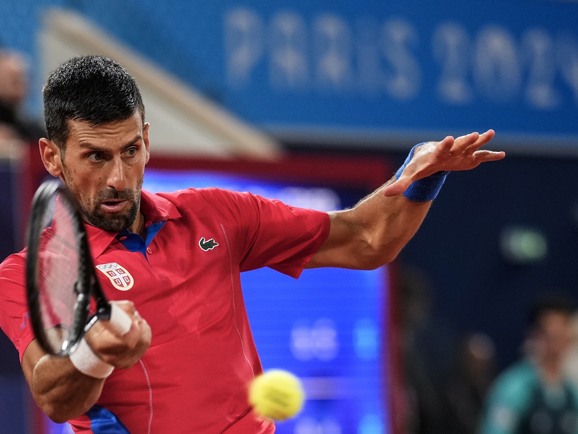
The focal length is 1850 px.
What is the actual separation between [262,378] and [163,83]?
8.54 metres

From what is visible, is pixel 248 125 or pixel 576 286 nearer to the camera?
pixel 248 125

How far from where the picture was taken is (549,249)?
20.2 metres

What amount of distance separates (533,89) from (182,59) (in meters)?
4.47

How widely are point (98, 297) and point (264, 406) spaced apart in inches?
41.7

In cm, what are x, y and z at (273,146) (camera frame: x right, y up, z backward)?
(-14, 64, -1667)

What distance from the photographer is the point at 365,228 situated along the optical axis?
563 cm

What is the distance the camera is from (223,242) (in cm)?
523

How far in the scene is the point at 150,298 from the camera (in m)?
4.80

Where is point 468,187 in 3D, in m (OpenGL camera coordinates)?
(1.94, 0.32, -19.98)

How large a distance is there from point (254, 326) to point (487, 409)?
3850 millimetres

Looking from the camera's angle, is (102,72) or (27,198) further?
(27,198)

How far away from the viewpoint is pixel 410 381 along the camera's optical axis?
1232 cm

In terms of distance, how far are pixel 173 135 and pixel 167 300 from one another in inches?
340

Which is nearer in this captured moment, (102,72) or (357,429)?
(102,72)

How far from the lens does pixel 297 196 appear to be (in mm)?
10633

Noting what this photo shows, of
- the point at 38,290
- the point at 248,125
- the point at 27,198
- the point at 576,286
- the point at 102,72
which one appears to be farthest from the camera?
the point at 576,286

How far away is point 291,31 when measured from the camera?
57.4 ft

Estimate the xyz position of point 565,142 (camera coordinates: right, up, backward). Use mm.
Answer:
(2944, 786, -19682)

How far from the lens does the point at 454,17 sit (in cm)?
1855

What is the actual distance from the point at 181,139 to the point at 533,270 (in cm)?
749

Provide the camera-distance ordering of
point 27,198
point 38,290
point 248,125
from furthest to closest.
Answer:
point 248,125, point 27,198, point 38,290

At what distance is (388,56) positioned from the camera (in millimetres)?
18050
